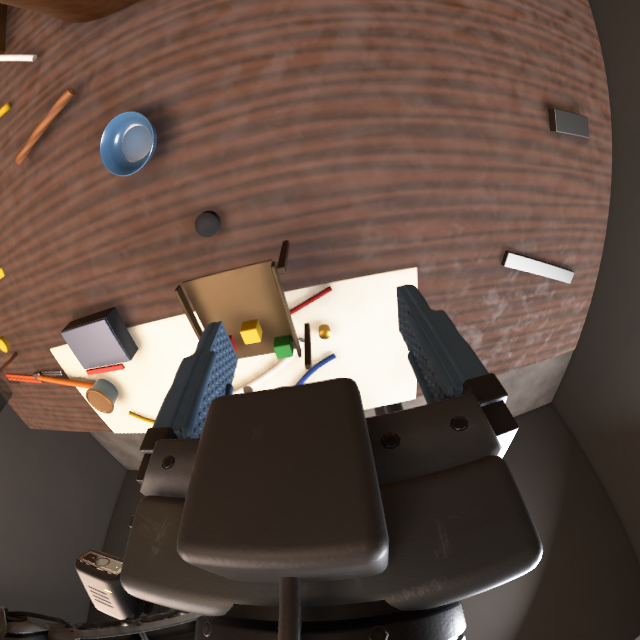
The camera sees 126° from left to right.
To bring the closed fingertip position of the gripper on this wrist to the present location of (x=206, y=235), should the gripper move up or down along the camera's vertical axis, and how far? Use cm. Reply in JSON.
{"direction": "up", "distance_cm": 14.8}

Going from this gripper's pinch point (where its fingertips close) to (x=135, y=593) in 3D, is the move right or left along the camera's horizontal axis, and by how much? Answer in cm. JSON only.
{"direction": "left", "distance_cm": 3.8}

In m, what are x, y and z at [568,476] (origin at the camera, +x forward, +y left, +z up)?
(1.470, -1.976, -1.244)

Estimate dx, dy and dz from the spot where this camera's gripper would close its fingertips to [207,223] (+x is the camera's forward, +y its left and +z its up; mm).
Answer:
(285, 184, 164)

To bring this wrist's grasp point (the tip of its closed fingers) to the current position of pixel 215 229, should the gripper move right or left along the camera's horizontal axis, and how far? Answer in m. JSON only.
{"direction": "left", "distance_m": 0.173}

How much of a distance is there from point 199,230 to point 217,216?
3.9 cm

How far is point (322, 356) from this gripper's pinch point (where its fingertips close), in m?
0.482

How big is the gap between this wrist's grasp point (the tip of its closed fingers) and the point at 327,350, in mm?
472

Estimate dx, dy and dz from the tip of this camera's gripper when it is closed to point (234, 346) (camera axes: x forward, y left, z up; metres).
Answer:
(0.289, 0.131, -0.039)

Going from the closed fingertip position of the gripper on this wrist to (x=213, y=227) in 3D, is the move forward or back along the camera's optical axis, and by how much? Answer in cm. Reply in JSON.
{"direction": "forward", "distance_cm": 29.2}

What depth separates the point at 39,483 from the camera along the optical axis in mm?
1241

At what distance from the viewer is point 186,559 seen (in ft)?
0.096

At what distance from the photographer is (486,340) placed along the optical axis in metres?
0.645

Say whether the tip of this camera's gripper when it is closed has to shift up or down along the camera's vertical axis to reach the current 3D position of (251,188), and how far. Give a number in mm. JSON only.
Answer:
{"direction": "up", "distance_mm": 222}

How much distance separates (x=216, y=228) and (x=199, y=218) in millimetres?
35

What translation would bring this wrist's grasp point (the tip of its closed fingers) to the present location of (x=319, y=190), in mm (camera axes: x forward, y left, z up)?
(293, -4, 218)

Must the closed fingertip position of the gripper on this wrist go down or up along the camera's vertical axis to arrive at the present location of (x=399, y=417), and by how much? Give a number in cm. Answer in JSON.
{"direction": "down", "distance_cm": 2.2}

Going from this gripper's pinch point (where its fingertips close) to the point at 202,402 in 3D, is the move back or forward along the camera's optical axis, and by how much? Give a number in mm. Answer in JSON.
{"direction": "back", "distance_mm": 47}

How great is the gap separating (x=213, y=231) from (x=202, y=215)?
34 mm

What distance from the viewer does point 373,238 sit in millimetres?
501
